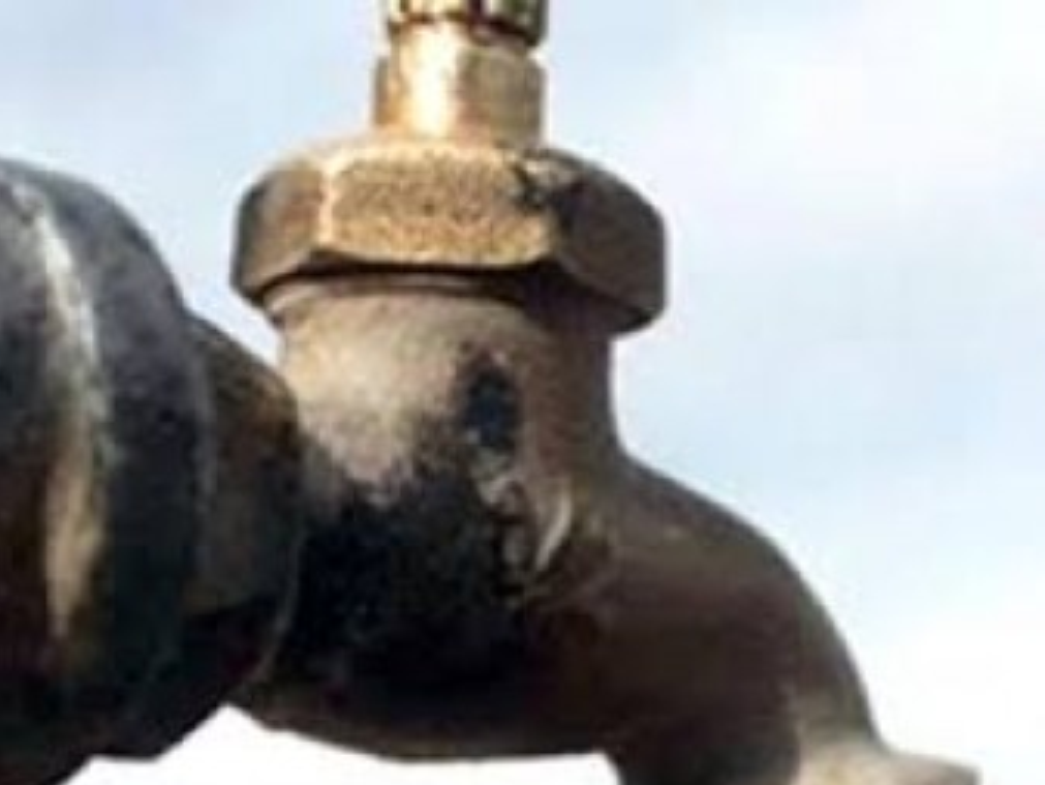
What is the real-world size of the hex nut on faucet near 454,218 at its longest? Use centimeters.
2.6

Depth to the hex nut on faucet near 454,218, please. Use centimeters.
42.0

